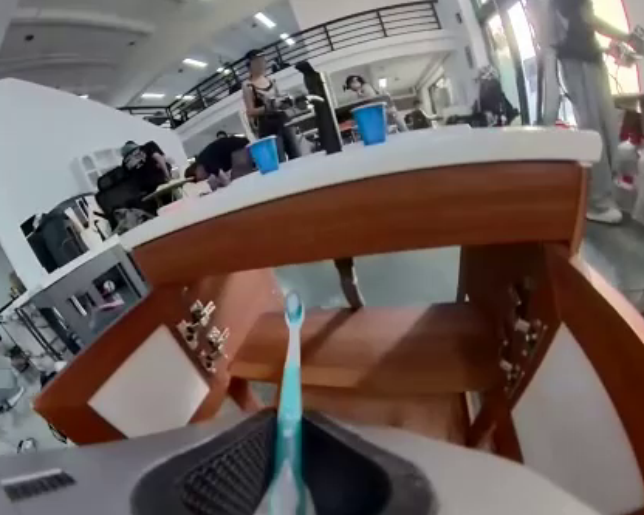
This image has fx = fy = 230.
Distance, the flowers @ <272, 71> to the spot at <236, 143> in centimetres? no flowers in this image
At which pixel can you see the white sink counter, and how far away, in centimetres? <414, 160>, 18.2 cm
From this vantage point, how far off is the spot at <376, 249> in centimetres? 21.5 cm
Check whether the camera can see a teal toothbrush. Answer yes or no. yes
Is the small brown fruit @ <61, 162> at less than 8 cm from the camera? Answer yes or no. can't see any small brown fruit
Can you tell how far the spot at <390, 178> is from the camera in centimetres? 19.1 cm
